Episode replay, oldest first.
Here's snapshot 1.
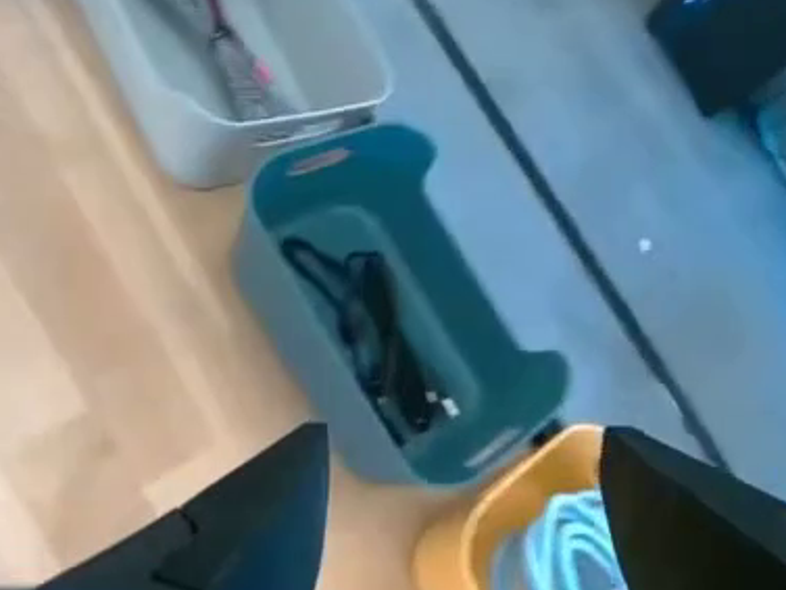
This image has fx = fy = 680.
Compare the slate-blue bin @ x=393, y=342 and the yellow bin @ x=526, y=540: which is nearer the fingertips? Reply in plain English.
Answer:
The yellow bin is the closer one.
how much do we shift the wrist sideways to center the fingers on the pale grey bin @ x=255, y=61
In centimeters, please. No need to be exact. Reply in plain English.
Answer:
Looks like 11 centimetres left.
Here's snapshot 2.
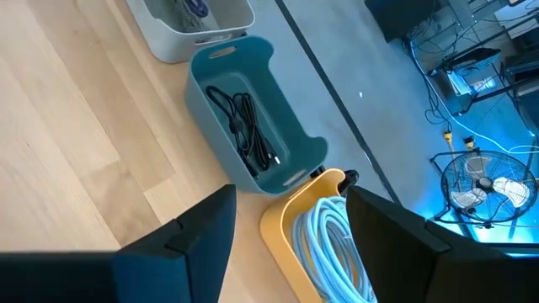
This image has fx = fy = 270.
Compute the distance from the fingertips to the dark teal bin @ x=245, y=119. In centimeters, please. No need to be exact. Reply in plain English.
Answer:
roughly 32 centimetres
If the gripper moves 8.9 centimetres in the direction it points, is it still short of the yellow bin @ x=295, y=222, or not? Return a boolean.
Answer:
True
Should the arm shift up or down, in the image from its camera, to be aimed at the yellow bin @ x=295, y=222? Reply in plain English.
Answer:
I'd say down.
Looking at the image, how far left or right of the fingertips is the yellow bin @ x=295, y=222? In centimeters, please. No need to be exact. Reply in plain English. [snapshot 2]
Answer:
For the yellow bin @ x=295, y=222: 2 centimetres right.
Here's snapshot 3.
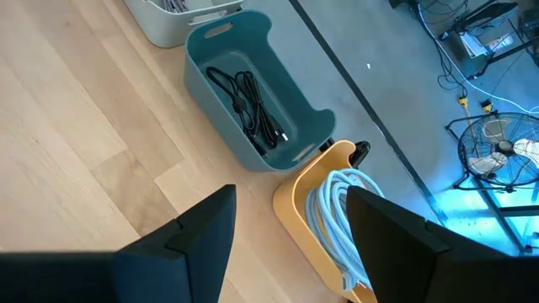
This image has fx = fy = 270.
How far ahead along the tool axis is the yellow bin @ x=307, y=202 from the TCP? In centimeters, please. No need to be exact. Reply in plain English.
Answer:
21 centimetres along the approach axis.
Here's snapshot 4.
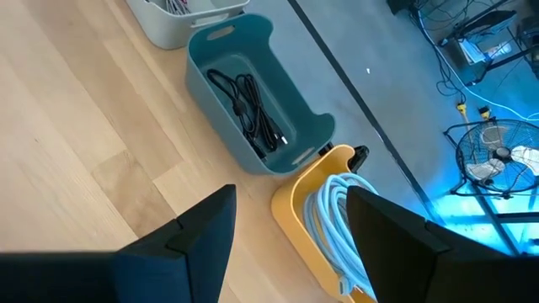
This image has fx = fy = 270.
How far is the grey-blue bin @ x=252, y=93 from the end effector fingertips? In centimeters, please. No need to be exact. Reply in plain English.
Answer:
Roughly 32 centimetres.
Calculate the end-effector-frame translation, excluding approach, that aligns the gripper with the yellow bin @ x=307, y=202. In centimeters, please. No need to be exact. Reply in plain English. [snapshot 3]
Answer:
4 centimetres right and 13 centimetres down in the tool frame.
